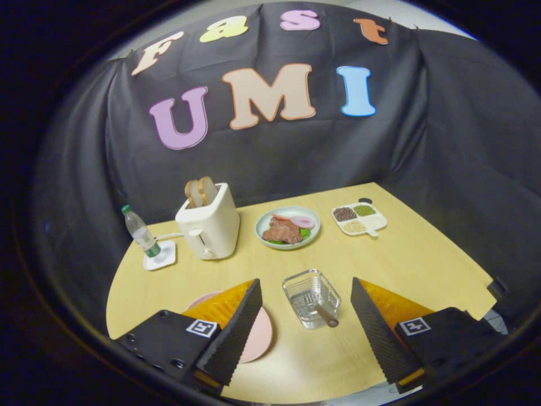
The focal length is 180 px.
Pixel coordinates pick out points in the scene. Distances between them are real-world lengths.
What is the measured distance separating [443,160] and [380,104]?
0.43 metres

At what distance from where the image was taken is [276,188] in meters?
0.81

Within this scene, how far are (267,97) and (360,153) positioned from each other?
48.1cm

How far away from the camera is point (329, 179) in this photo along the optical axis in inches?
31.04

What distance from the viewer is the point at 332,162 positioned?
2.460 ft

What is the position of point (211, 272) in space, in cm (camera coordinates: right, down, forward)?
(-17.3, 21.2, 46.0)

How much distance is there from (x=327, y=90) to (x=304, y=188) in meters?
0.51

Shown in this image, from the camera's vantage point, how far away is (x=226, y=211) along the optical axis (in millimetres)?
528

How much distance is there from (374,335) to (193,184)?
54.1cm

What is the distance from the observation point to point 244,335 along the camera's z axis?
86 mm

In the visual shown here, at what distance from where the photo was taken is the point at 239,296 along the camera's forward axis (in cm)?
11.4

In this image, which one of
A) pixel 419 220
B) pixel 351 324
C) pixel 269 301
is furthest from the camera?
pixel 419 220

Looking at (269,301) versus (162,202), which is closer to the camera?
(269,301)

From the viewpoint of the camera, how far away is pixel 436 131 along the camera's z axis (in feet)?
1.77

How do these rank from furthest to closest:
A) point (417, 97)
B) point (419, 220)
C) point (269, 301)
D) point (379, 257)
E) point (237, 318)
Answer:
point (417, 97) > point (419, 220) > point (379, 257) > point (269, 301) > point (237, 318)

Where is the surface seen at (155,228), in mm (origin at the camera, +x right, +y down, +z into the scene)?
(-533, 121, 716)

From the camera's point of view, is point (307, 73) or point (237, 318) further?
point (307, 73)

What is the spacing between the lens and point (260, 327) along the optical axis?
11.22 inches

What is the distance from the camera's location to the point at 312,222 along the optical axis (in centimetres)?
54.8

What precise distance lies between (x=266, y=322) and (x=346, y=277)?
0.21m

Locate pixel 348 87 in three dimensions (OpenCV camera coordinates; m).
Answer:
(0.289, -0.570, 0.578)

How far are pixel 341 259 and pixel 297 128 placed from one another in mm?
578

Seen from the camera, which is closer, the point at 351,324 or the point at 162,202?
the point at 351,324
